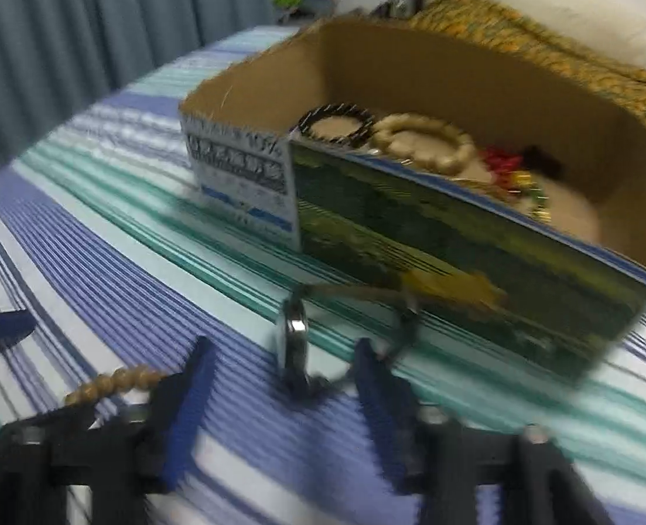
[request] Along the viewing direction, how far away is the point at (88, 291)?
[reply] 19.4 centimeters
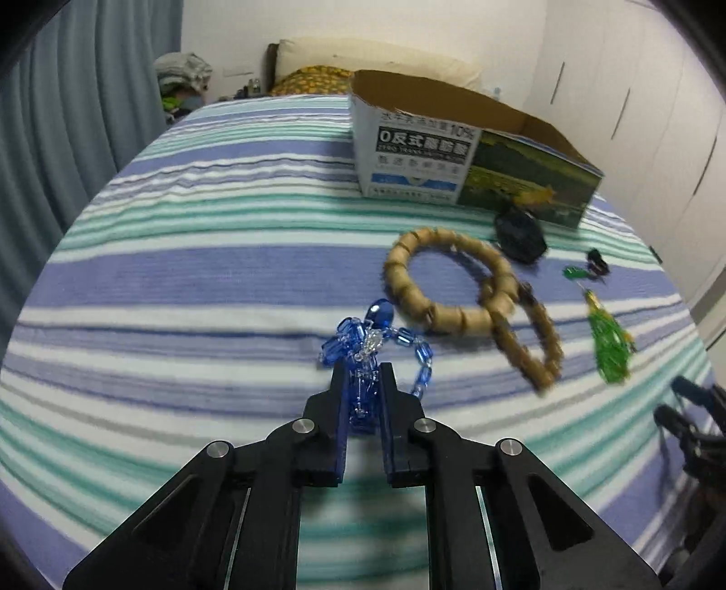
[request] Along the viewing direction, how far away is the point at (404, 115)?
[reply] 16.9 centimeters
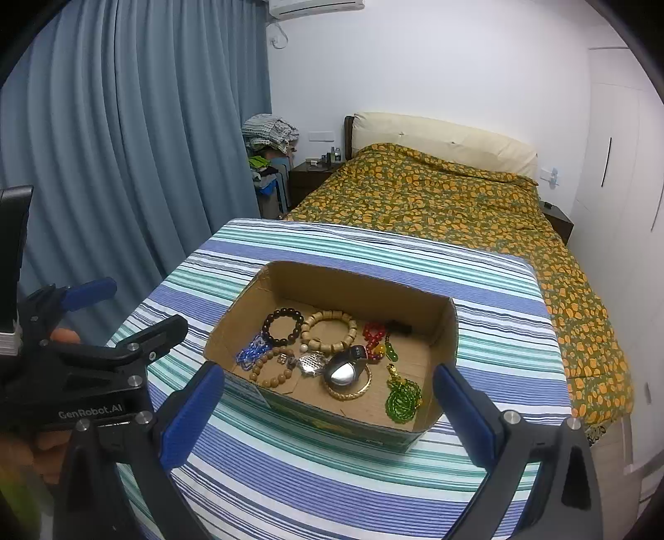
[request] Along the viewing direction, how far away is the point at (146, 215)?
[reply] 113.2 centimeters
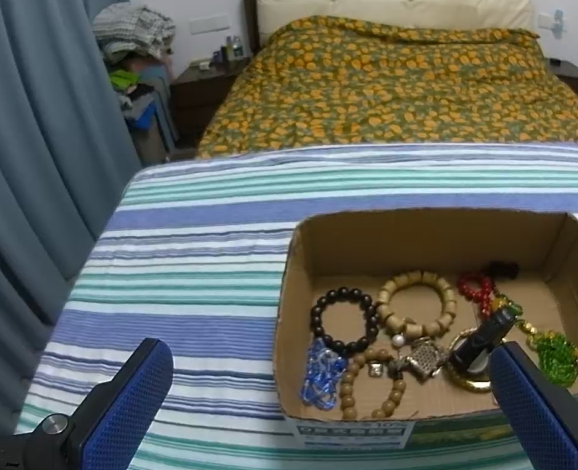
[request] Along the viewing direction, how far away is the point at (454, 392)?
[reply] 29.5 centimeters
